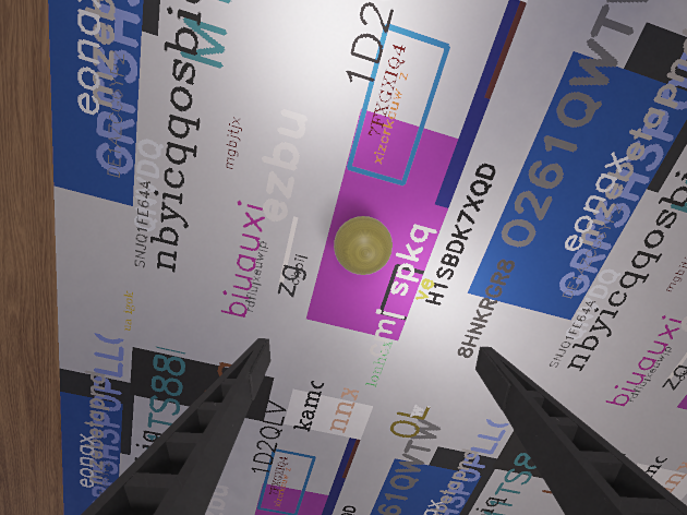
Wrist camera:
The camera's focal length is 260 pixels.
How far is the spot at (8, 188) from me, looking through this camera? Tell me briefly.
=> The camera is 101.0 cm from the spot at (8, 188).
How far is the ball located at (363, 246) from me, looking through this camera? Tell me briefly.
=> The camera is 17.3 cm from the ball located at (363, 246).
How far is the spot at (2, 150) from me, looking through this camera? Tell me briefly.
=> The camera is 97.2 cm from the spot at (2, 150).
How far is the spot at (50, 148) from me, looking through this camera? Tell me briefly.
=> The camera is 97.4 cm from the spot at (50, 148).
How far is the spot at (347, 506) from me, looking through this camera? Tell me briefly.
=> The camera is 30.2 cm from the spot at (347, 506).
